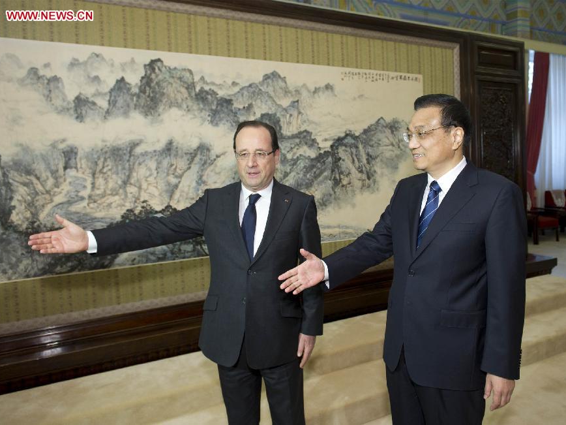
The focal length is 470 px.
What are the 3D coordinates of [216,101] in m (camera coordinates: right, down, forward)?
(-0.52, -0.88, 3.71)

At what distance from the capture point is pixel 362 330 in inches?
154

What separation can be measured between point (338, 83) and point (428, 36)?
4.25ft

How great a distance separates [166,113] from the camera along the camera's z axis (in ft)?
11.6

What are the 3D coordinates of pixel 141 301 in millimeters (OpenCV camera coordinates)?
(-1086, 684, 3589)

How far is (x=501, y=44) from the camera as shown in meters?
5.42

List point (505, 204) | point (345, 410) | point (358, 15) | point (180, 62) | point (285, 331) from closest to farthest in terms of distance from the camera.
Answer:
point (505, 204) → point (285, 331) → point (345, 410) → point (180, 62) → point (358, 15)

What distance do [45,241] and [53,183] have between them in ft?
4.68

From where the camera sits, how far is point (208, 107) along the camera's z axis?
368cm

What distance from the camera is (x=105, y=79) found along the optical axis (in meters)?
3.32

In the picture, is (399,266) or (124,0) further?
(124,0)

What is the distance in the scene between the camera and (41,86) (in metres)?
3.12

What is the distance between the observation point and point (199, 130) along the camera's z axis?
367cm

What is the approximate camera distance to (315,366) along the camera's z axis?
3386 mm

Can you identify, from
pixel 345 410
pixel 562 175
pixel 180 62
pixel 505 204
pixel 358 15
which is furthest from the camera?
pixel 562 175

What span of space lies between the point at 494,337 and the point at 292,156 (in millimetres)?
2718

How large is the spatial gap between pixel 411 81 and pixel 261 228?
132 inches

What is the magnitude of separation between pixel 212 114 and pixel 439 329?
257cm

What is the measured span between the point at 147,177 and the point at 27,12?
1.31m

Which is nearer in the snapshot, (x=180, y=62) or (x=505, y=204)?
(x=505, y=204)

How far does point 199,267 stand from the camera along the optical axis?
150 inches

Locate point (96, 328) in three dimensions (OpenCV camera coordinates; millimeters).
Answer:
(-1328, 821, 3334)
